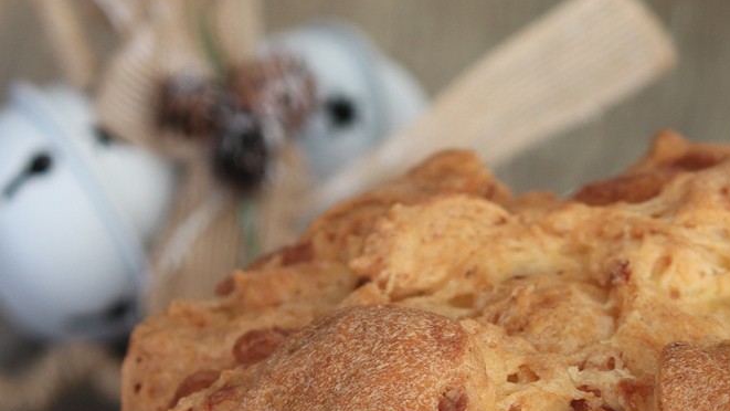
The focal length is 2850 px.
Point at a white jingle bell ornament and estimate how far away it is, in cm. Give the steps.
Pixel: (348, 93)
Edges: (319, 21), (370, 147)
Apparent size = sqrt((370 - 319)^2 + (147 - 21)^2) = 136 px
Physical size: about 3.3 cm
Depth = focal length * physical size / apparent size = 2850 * 3.3 / 136 = 69.2 cm
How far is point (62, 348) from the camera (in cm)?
68.0
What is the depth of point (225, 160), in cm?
64.8
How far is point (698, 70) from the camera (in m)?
0.85
